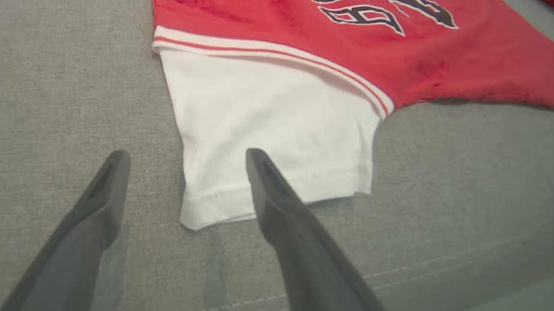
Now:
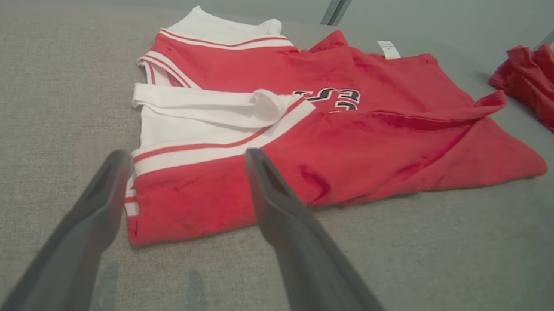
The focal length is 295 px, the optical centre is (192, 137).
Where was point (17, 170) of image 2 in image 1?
[42, 12]
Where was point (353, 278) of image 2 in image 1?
on the gripper
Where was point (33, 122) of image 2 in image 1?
out of view
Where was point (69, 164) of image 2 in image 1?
[88, 10]
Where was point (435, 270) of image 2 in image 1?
[438, 111]
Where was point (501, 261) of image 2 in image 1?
[507, 114]
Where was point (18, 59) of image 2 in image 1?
out of view
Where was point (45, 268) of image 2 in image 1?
on the gripper
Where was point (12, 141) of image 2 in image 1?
out of view
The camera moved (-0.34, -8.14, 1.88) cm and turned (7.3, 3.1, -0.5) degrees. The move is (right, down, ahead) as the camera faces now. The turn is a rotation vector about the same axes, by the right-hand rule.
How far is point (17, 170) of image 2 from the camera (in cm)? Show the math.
Match in image 1: (42, 12)
Lens distortion: small
Corrected for the turn = (42, 12) rotated by (-7.3, -3.1, 0.5) degrees = (30, 50)
Shift in y = 50 − 170 = -120 px
Pixels from centre = 50 − 137 = -87 px
Depth = (focal length × move down − pixels from centre × move ahead) ÷ shift = (295 × (-8.14) − (-87) × 1.88) ÷ (-120) = (-2401.3 − (-163.56)) ÷ (-120) = -2237.74 ÷ (-120) = 18.6 cm
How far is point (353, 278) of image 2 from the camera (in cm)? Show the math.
Match in image 1: it moves with the camera, so can't triangulate
Depth ≈ 6.0 cm
